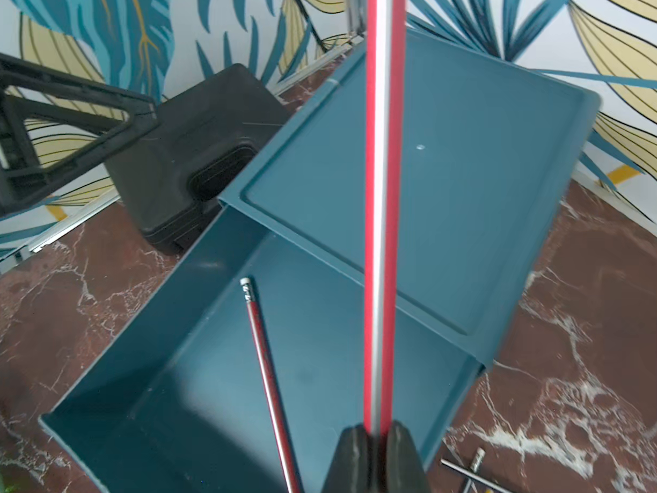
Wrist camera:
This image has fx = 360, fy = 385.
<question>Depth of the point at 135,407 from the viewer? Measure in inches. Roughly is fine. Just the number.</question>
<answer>11</answer>
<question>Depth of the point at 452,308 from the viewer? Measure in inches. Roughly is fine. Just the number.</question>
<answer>7</answer>
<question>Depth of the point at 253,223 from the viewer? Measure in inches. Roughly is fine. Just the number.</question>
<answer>11</answer>
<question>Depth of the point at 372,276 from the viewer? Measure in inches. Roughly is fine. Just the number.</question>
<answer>3</answer>
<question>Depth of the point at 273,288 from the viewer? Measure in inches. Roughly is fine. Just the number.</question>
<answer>11</answer>
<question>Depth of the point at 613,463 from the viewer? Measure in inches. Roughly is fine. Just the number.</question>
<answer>13</answer>
